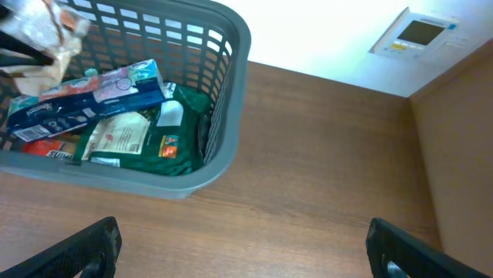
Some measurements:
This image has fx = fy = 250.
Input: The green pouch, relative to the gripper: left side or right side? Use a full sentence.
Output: To bring the tool in line with the green pouch, nudge it left.
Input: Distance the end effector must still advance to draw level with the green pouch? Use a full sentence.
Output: The fingertips would draw level with the green pouch after a forward move of 32.1 centimeters.
